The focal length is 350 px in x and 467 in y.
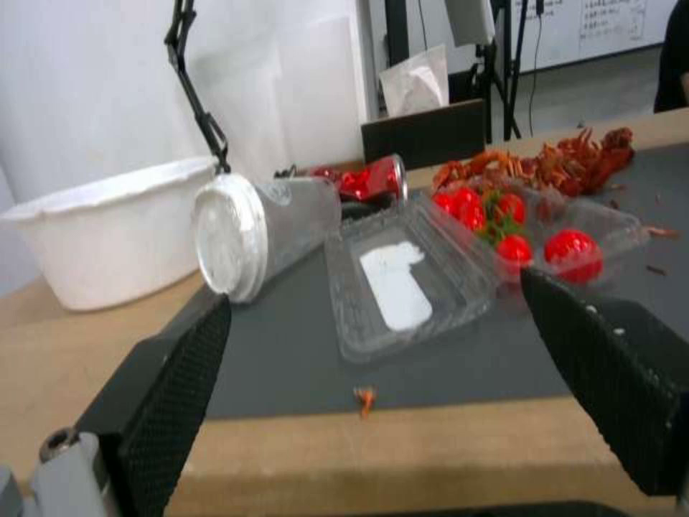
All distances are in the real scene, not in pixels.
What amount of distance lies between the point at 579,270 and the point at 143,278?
413mm

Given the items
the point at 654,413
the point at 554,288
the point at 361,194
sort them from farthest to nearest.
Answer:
1. the point at 361,194
2. the point at 554,288
3. the point at 654,413

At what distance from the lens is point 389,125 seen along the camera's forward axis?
0.648 meters

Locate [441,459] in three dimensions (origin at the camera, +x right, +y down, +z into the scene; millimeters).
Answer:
(45, 68, 160)

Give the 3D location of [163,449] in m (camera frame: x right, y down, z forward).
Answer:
(-0.041, 0.032, 0.079)

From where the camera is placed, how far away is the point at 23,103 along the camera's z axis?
848 millimetres

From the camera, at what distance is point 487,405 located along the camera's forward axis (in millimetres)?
178

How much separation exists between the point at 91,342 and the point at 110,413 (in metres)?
0.331

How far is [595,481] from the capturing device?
14.4cm

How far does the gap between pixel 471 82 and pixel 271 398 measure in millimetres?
2442

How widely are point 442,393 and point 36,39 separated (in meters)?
1.075

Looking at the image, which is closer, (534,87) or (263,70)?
(263,70)

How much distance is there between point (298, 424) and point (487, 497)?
100mm

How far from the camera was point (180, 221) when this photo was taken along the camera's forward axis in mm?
399

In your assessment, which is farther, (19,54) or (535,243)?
(19,54)

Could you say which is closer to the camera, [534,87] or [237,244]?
[237,244]

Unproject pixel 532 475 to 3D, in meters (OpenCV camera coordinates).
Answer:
(0.082, 0.069, 0.149)

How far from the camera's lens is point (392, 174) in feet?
1.428

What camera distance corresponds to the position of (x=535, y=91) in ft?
8.169

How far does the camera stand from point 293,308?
0.992ft

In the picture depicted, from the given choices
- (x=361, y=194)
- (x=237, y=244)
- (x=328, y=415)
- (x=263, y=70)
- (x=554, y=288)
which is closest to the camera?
(x=554, y=288)

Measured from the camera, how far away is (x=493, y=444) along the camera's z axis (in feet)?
0.525

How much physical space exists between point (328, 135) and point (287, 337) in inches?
21.31
